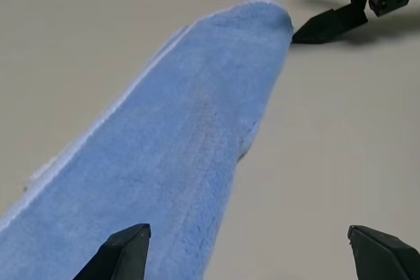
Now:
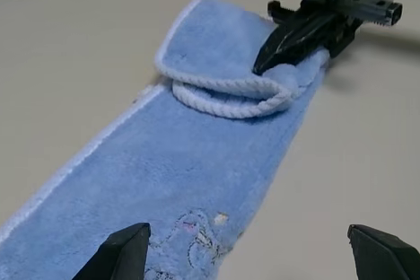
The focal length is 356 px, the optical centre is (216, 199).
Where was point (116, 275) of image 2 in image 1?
on the gripper
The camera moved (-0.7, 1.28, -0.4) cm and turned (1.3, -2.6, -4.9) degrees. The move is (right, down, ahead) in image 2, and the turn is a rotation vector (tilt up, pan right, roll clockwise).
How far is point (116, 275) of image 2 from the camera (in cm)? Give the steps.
Same point in image 1: it moves with the camera, so can't triangulate
Estimated depth: about 9.2 cm
